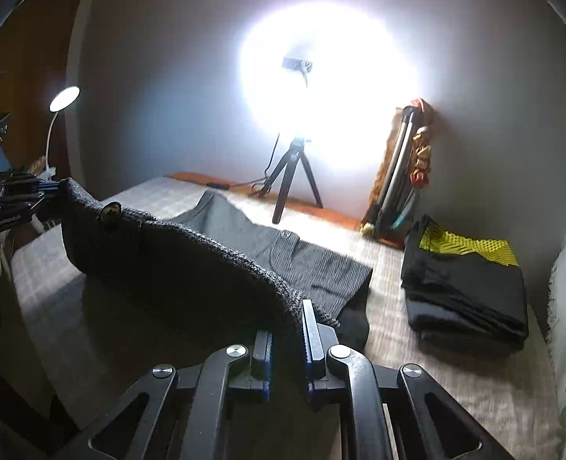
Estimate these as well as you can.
| camera range to the spot at column 454, row 238 (centimeters) | 42.4 |
| the spot at column 441, row 141 camera distance (centimeters) | 43.4 |
| the spot at column 155, row 99 camera depth (centimeters) | 66.2 |
| the spot at column 454, row 238 to the spot at column 155, row 99 dist (centimeters) | 98.3 |
